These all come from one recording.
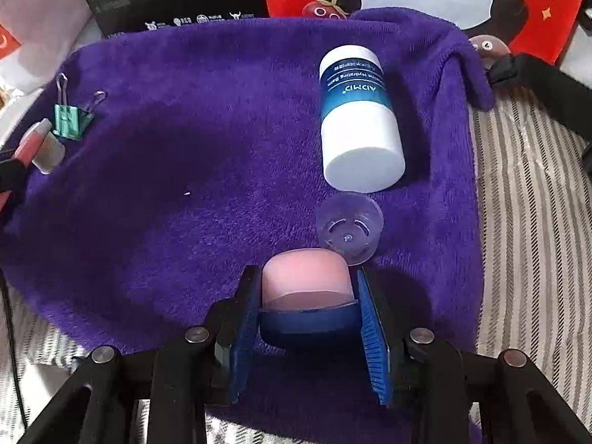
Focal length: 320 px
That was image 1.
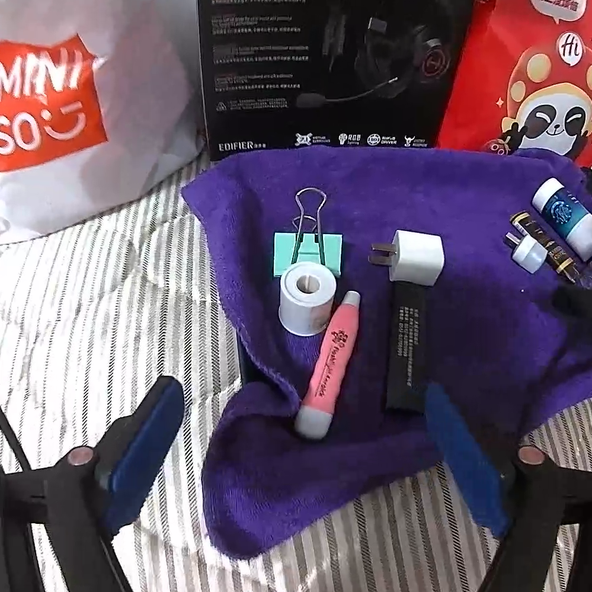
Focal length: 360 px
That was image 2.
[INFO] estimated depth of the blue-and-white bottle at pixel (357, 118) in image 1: 5.1 in
